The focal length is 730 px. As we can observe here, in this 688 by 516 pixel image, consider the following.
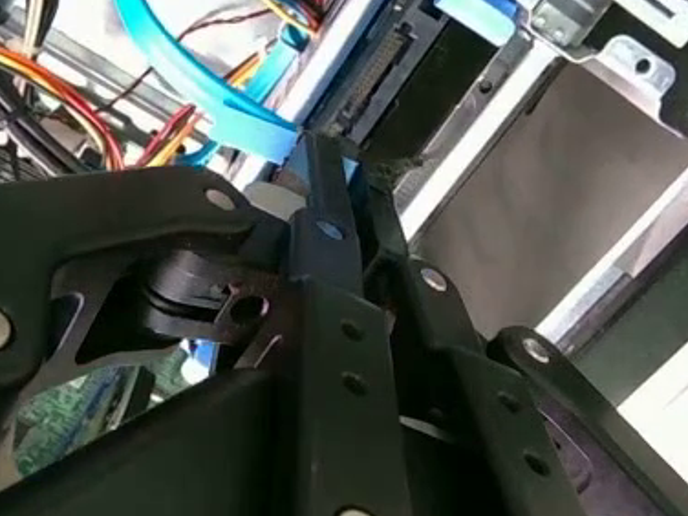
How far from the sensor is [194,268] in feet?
0.34

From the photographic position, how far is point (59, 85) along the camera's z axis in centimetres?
22.2

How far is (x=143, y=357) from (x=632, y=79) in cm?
11.8

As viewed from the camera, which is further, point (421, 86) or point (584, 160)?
point (584, 160)

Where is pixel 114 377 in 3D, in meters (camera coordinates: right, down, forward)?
(-0.116, 0.060, 0.358)

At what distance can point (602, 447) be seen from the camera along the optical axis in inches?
4.14

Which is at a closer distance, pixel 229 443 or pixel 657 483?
pixel 229 443

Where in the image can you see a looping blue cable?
(178, 50)

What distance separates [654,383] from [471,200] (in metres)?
0.15

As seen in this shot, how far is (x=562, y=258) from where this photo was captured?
227 millimetres

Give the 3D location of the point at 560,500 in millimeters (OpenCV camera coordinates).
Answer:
(24, 27, 83)

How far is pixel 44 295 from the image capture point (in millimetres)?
76

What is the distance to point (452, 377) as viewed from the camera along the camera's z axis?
3.88 inches

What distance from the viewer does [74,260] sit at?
8.5 cm

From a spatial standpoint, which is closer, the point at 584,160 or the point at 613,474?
the point at 613,474

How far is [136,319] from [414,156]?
0.09 metres

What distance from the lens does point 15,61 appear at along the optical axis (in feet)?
0.69

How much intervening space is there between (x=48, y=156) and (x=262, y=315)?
0.17 metres
